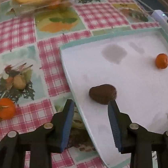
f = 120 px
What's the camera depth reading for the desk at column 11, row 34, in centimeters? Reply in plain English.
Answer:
From the viewpoint of this photo, the desk at column 11, row 34 is 24.2 cm away.
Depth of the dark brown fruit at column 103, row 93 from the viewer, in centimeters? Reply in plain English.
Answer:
Along the camera's viewing axis, the dark brown fruit at column 103, row 93 is 19.0 cm out.
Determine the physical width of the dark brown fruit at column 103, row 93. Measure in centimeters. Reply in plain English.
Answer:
For the dark brown fruit at column 103, row 93, the width is 4.3 cm.
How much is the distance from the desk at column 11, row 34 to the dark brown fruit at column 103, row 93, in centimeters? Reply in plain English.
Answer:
The vector from the desk at column 11, row 34 to the dark brown fruit at column 103, row 93 has a length of 24.8 cm.
